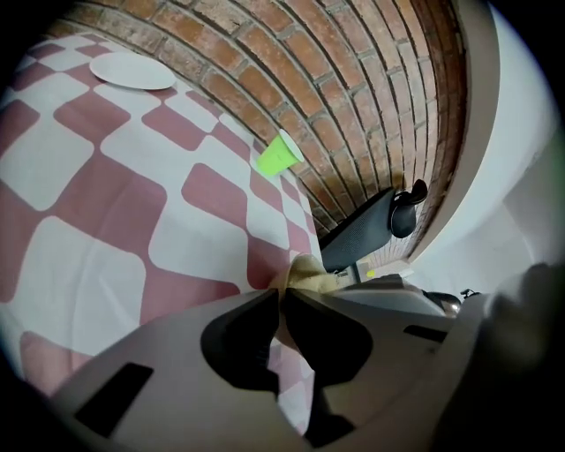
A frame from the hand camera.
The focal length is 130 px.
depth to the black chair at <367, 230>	47.4 centimeters
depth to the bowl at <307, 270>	14.5 centimeters
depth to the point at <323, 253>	48.4 centimeters
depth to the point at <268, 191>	25.7 centimeters
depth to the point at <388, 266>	203.0 centimeters
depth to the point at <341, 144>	33.7 centimeters
